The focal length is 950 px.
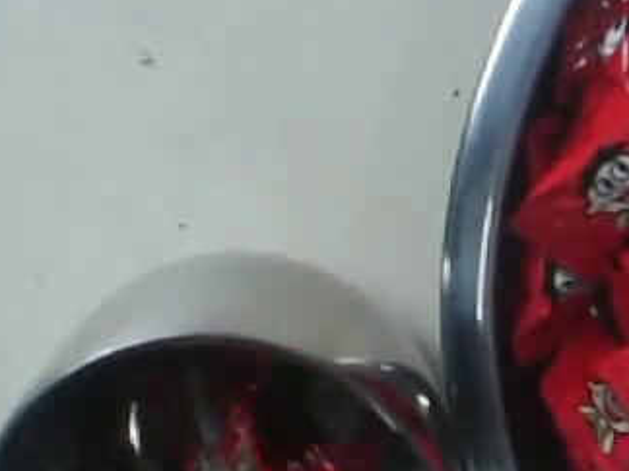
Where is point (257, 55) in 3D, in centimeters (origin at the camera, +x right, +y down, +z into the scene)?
(-1.2, -3.7, 19.7)

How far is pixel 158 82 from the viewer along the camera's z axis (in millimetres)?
198

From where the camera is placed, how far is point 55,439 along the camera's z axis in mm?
143

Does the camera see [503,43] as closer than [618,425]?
Yes

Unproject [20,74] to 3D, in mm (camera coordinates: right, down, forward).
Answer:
(-62, -34, 199)

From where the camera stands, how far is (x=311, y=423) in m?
0.17

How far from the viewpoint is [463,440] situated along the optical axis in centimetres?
16.5

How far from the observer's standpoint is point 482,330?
0.531 feet

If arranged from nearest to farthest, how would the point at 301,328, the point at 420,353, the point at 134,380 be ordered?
the point at 301,328
the point at 134,380
the point at 420,353

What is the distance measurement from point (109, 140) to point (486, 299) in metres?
0.09

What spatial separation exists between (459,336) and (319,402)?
27 millimetres

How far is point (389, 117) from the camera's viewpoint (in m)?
0.20

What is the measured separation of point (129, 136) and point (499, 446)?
97 mm

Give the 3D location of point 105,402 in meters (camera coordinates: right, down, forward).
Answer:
(-0.035, 0.028, 0.160)

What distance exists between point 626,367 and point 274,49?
0.303ft

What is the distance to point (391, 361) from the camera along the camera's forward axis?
0.526 ft

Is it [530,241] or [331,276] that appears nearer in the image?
[530,241]

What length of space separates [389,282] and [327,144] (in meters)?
0.03

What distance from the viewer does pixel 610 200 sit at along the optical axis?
6.58 inches

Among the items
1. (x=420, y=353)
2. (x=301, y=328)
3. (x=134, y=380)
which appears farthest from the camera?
(x=420, y=353)

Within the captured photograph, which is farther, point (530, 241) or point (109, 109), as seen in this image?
point (109, 109)

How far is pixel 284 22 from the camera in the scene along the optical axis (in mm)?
197

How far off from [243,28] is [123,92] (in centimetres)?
2.8
